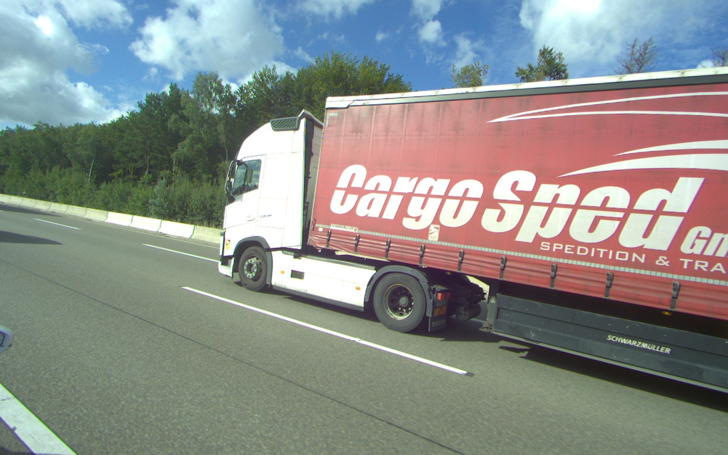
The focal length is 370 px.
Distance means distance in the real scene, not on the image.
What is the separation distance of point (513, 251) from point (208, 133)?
60.1 metres

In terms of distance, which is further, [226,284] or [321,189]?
[226,284]

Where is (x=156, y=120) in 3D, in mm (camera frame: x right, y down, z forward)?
(-34958, -18921, 62561)

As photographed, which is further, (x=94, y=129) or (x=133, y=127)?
(x=94, y=129)

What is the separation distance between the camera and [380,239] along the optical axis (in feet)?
21.8

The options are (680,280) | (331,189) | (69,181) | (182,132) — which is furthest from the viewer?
(69,181)

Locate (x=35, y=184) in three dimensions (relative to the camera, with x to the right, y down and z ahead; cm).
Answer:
(-6906, -1062, 7835)

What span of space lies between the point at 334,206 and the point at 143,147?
2820 inches

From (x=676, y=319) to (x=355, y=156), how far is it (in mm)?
5348

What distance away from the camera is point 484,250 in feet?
18.9

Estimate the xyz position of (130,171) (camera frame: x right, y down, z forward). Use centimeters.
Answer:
(-4702, -1282, 7485)

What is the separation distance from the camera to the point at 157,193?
163 feet

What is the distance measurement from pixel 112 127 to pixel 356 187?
83647mm

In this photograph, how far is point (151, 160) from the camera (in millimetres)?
59404

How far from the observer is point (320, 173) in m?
7.58

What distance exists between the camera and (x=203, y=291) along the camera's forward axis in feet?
24.7

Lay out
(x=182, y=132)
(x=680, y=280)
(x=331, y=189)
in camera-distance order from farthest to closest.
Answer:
(x=182, y=132), (x=331, y=189), (x=680, y=280)

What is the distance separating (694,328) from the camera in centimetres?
466

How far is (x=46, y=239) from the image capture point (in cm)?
1302

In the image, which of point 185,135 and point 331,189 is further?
point 185,135

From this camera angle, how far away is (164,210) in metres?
49.5

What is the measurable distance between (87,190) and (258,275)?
242 ft

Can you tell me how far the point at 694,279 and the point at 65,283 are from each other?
31.2 ft
